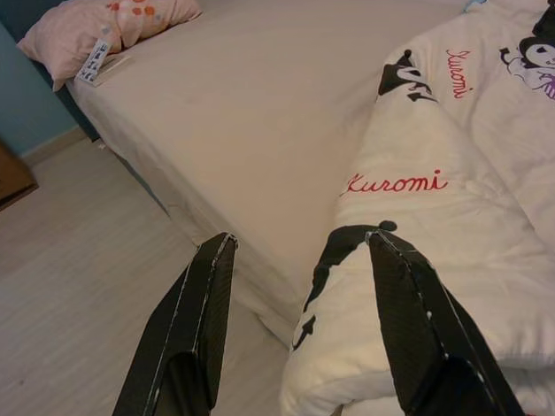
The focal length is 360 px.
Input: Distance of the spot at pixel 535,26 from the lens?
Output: Depth: 77 centimetres.
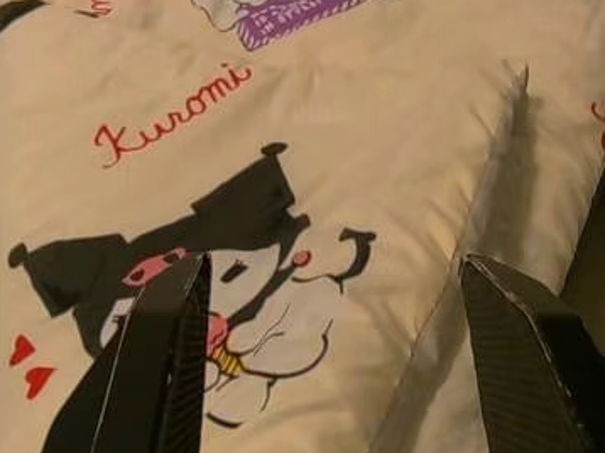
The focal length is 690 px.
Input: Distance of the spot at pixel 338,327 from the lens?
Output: Depth: 36 centimetres.
